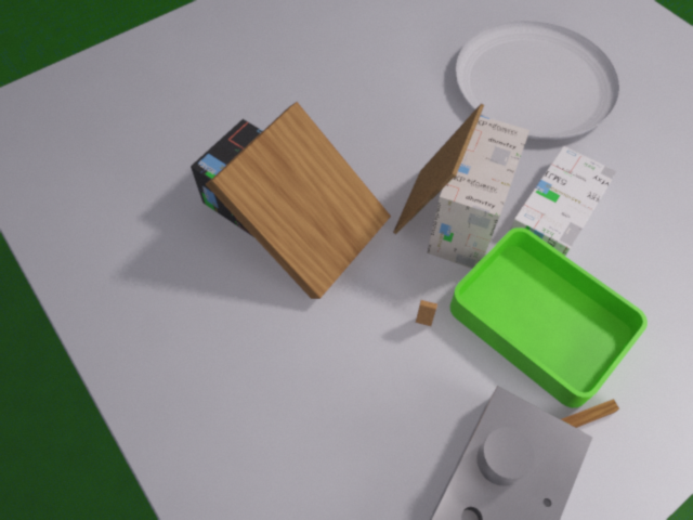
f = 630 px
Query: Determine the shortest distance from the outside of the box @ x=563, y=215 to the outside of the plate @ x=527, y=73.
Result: about 1in
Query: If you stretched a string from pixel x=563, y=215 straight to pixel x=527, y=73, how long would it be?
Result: about 12in
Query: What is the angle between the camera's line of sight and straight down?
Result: about 30°
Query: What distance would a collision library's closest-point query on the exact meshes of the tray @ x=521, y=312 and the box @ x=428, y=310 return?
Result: about 1in
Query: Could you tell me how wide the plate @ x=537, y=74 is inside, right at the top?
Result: about 10in
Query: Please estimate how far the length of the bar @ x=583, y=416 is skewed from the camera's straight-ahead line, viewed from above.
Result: about 69°
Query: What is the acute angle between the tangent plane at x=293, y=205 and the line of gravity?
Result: about 52°
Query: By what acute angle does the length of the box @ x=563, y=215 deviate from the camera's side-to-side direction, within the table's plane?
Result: about 55°
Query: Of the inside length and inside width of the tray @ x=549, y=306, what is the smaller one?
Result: about 5in
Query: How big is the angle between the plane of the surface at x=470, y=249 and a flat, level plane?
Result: about 90°
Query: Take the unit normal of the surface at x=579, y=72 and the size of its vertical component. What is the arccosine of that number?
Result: about 0°
